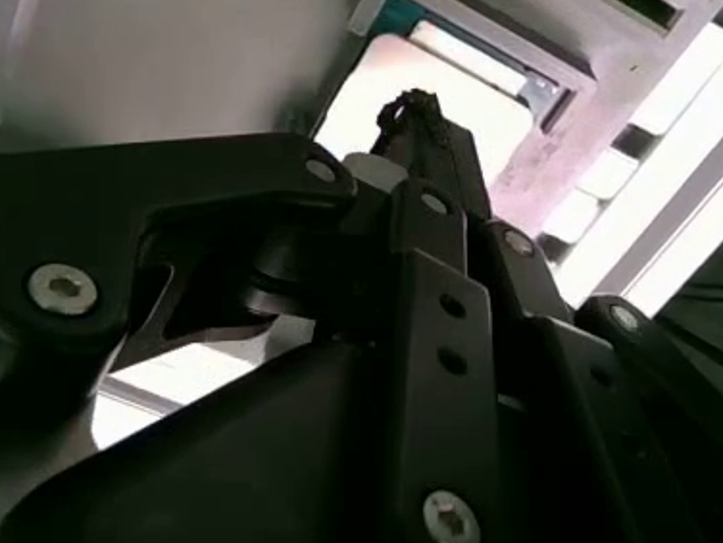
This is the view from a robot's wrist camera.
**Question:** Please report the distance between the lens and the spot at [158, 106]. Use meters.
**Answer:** ~0.194m.

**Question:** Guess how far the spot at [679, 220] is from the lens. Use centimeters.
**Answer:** ~21.5cm.

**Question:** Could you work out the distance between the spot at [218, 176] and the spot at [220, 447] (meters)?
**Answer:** ~0.042m.

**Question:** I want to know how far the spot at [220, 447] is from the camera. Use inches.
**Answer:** ~2.8in.

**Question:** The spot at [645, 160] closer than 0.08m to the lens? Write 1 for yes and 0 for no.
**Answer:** 0

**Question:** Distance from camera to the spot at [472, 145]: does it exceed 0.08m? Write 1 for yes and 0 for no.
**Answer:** 1

